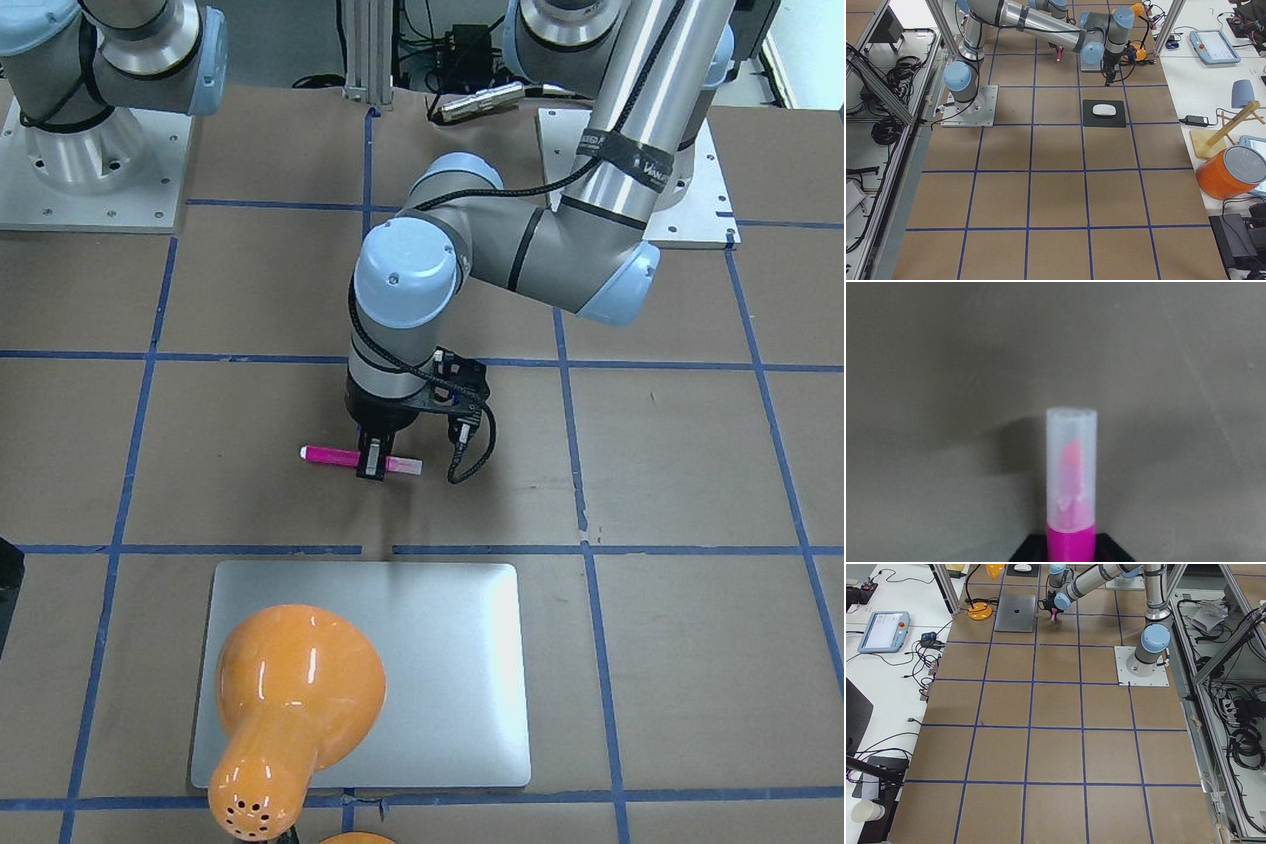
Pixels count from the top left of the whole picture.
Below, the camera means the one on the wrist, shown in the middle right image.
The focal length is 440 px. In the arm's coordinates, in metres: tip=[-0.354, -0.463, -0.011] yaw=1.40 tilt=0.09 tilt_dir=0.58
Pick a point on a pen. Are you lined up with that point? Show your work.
Pen: at (1068, 533)
Going straight down, the gripper lands at: (1066, 554)
Error right in the image ≈ -0.002 m
Error up in the image ≈ 0.020 m
Image right, in the arm's axes = (cos(yaw), sin(yaw)) = (cos(1.40), sin(1.40)) = (0.170, 0.985)
Image up, in the arm's axes = (-sin(yaw), cos(yaw)) = (-0.985, 0.170)
Move = error right × image right + error up × image up = -0.002 × (0.170, 0.985) + 0.020 × (-0.985, 0.170) = (-0.020, 0.001) m
Target = tip + move = (-0.354, -0.463) + (-0.020, 0.001) = (-0.374, -0.462) m
Distance to move = √((-0.020)² + 0.001²) = 0.02002 m
Lined up (within 0.02 m)? 0.02002 ≥ 0.02, so no
